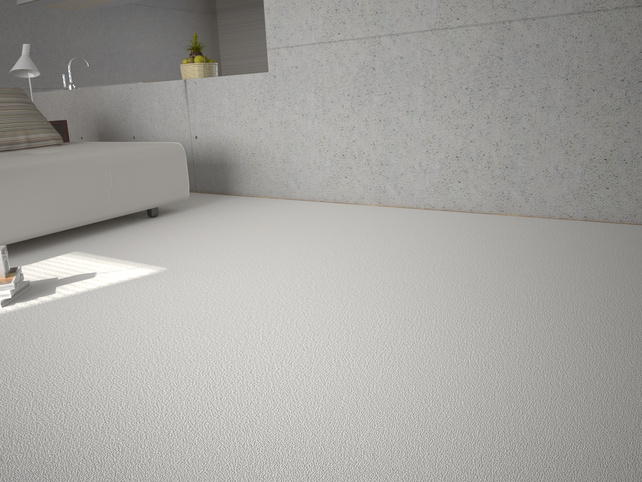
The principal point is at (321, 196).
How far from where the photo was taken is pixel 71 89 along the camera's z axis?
5.83m

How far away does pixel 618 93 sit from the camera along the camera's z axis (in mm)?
3070

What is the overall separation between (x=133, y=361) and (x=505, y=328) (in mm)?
1246

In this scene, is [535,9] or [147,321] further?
[535,9]

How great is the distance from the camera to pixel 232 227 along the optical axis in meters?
3.60

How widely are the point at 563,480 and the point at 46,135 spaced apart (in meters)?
4.39

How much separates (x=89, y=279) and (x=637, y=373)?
2308mm

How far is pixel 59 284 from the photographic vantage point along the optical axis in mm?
2632

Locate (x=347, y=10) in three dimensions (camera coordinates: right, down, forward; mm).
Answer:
(187, -1306, 3891)

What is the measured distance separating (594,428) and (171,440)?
1.02m

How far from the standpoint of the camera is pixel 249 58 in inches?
379

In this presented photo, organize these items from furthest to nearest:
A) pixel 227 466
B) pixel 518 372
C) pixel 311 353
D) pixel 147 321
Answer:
1. pixel 147 321
2. pixel 311 353
3. pixel 518 372
4. pixel 227 466

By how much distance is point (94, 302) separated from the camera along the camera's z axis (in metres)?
2.36

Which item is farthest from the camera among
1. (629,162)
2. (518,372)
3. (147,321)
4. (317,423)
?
(629,162)

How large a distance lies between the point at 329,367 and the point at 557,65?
2.40m

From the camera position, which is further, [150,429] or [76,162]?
[76,162]

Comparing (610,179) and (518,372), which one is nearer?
(518,372)

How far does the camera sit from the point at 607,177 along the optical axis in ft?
10.4

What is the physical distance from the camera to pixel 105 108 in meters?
5.57

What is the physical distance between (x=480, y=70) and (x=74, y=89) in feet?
14.0

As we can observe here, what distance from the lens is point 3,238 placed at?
3.08 meters

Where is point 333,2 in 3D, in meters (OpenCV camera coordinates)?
(0.09, -1.38, 3.94)

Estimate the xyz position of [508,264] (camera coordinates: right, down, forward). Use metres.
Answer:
(0.86, 0.31, 2.56)
